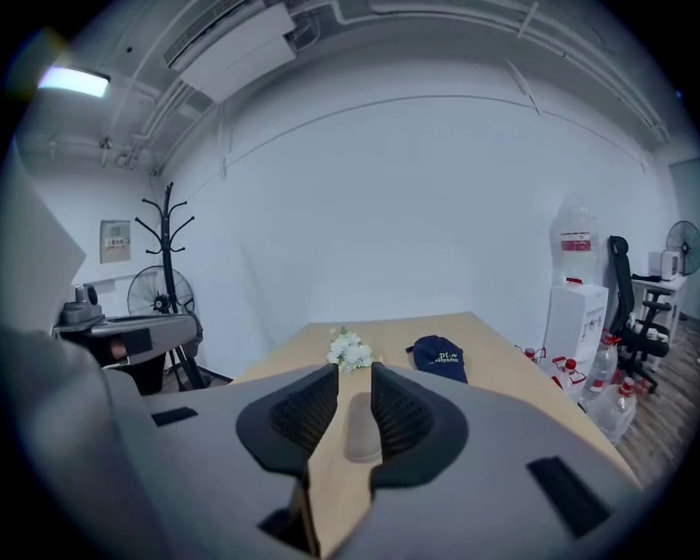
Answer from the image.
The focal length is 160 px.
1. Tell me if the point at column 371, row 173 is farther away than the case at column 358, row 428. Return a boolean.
true
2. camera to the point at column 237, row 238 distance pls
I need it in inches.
50.5 inches
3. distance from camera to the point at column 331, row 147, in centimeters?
98.8 centimeters
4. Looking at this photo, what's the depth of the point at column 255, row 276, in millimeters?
1277 millimeters
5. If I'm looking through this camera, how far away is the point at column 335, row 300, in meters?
1.116 meters
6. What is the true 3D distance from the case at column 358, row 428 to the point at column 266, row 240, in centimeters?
131.8 centimeters
